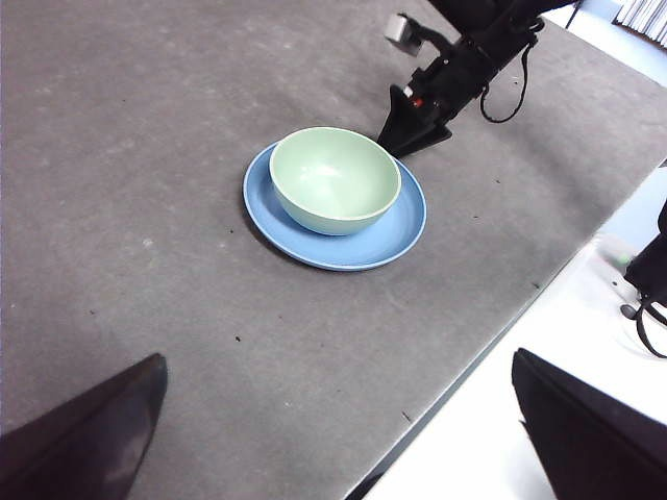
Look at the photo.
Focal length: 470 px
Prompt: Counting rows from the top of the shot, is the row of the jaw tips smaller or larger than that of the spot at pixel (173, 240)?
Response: Larger.

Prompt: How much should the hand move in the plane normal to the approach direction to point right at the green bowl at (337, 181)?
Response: Left: 0.6 cm / down: 4.6 cm.

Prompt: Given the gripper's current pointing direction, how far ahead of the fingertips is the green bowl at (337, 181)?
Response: Approx. 43.7 cm.

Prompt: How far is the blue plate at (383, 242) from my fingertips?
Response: Approx. 38.1 cm.

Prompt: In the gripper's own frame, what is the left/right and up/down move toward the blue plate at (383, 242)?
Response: Right: 4.3 cm / down: 9.6 cm.

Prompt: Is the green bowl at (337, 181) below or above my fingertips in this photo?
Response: Above.

